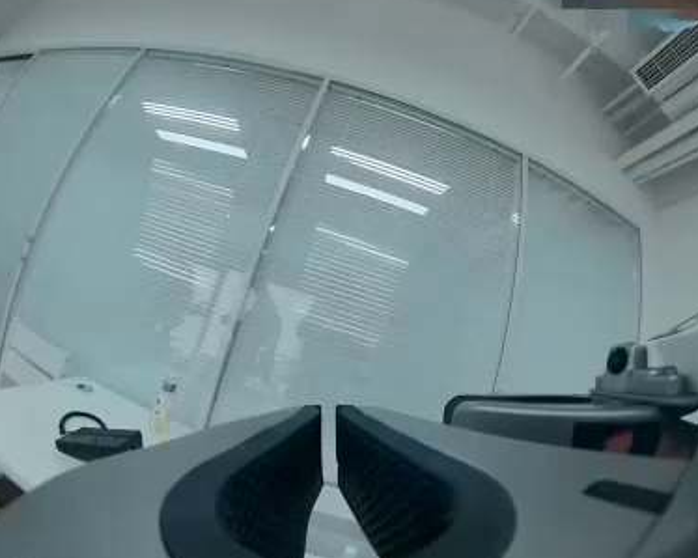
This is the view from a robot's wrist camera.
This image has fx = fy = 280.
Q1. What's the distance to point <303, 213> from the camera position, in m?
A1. 1.094m.

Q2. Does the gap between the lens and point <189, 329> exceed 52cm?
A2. yes

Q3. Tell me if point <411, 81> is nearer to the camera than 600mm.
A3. no

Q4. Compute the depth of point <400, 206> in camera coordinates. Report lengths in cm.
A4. That's 116.9cm.

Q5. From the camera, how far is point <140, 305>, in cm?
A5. Depth: 93.2cm.

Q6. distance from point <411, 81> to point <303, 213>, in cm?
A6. Best guess: 96.1cm.

